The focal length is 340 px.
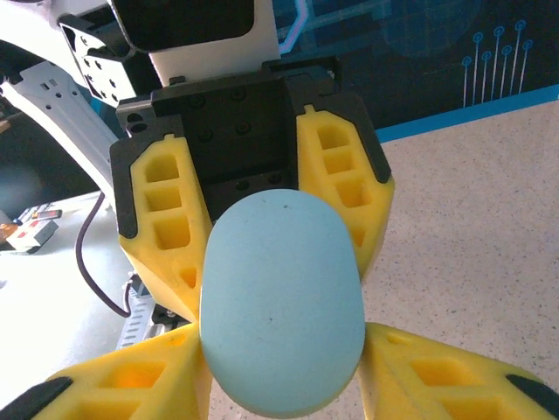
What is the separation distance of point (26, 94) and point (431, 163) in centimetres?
58.6

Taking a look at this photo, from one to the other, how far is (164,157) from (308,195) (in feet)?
0.169

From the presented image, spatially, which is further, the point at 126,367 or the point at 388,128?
the point at 388,128

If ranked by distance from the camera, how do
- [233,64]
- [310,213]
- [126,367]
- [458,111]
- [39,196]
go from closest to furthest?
[126,367], [310,213], [233,64], [458,111], [39,196]

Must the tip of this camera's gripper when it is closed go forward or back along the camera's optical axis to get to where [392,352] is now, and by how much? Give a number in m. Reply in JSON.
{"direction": "back", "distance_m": 0.021}

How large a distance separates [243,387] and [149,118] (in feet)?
0.350

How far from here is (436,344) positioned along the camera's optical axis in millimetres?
75

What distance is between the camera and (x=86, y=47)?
0.734ft

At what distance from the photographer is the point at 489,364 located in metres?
0.066

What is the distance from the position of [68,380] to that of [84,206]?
2.912 ft

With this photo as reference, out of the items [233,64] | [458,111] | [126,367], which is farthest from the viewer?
[458,111]

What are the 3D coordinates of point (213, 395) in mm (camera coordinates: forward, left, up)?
(387, 77, -208)

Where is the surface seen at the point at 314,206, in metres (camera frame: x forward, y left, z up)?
(0.096, -0.010, 0.002)

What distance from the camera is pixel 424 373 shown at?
0.070 metres

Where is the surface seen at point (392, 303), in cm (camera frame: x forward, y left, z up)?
(41.6, -13.6, -10.9)

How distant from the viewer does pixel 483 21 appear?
2.045 feet

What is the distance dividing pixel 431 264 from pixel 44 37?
46.7 cm

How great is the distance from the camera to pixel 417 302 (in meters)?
0.408

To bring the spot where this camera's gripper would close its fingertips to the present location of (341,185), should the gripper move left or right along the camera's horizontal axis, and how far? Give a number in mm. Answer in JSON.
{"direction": "right", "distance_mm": 18}

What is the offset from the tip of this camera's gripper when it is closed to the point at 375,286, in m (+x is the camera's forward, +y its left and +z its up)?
(0.347, -0.120, -0.059)

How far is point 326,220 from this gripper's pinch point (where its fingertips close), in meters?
0.035

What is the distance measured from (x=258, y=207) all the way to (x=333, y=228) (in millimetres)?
21

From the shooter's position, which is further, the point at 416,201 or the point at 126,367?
the point at 416,201

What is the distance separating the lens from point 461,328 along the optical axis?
0.370 m

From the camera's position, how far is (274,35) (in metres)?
0.139

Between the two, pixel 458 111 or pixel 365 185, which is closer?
pixel 365 185

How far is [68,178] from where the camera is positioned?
0.876 metres
